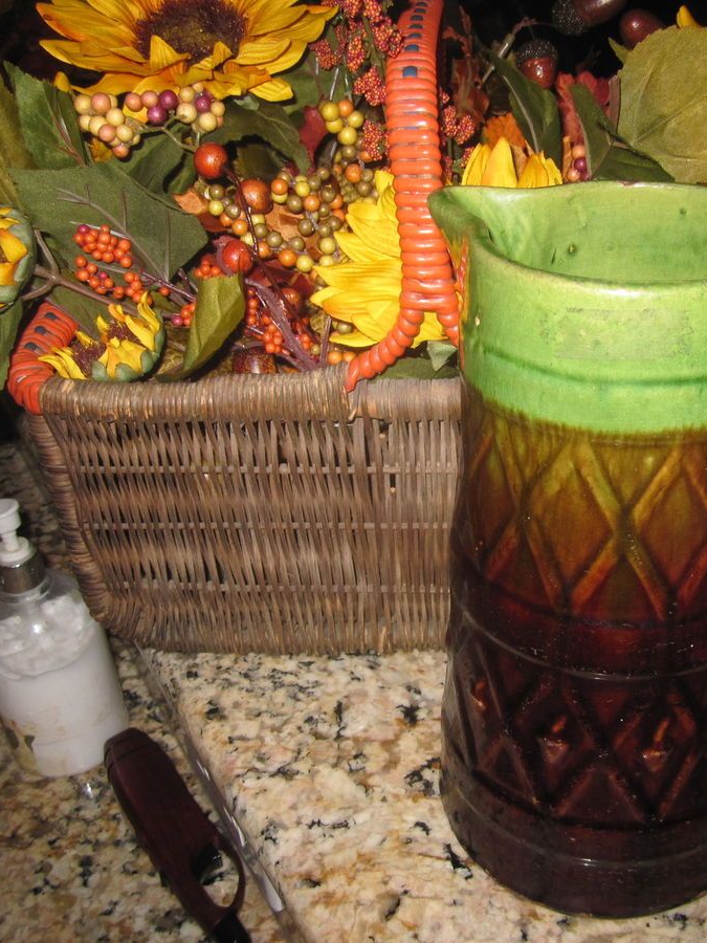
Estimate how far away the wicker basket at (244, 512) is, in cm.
51.9
